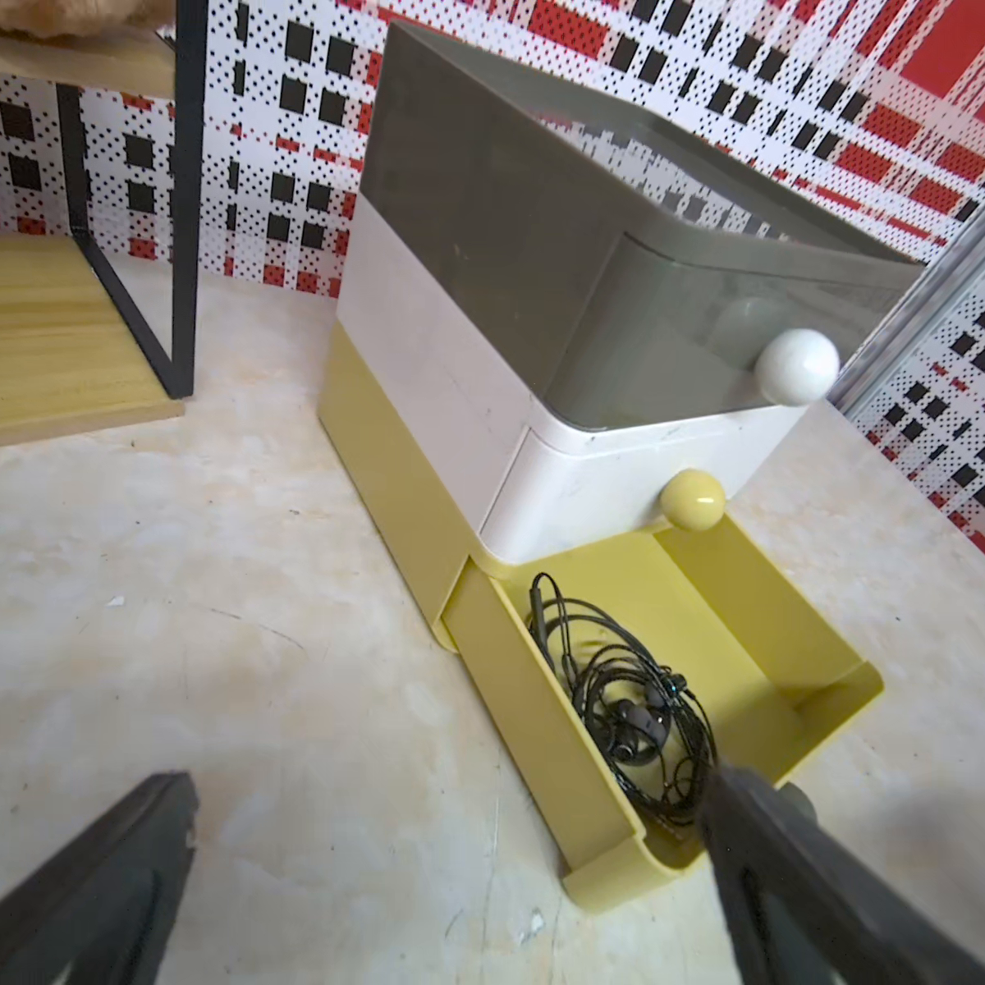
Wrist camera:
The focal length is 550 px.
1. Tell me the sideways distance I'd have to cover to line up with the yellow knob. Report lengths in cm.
11.5 cm to the right or so.
